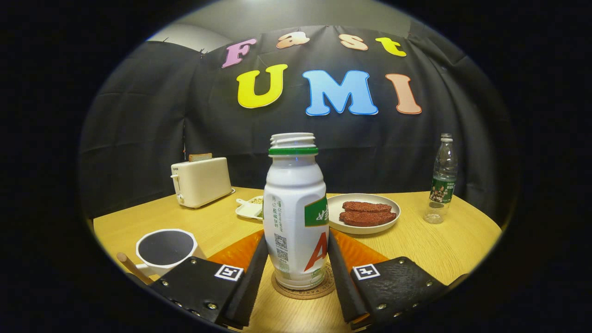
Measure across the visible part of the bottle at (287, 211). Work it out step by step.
True size: about 4.7 cm
Endpoints: (263, 211), (327, 211)
Size in pixels = 327 - 263 = 64 px
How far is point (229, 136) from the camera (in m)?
0.764
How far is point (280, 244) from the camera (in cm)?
10.4
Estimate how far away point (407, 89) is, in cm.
52.1
